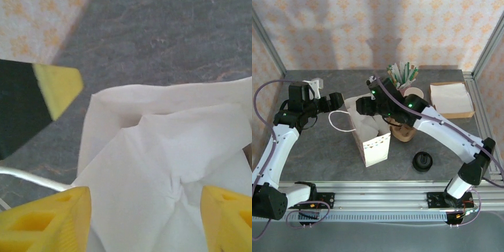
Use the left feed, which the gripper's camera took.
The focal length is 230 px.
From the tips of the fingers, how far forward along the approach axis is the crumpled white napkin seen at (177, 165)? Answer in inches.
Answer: approximately 4.0 inches
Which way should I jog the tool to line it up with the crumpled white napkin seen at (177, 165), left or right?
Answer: right
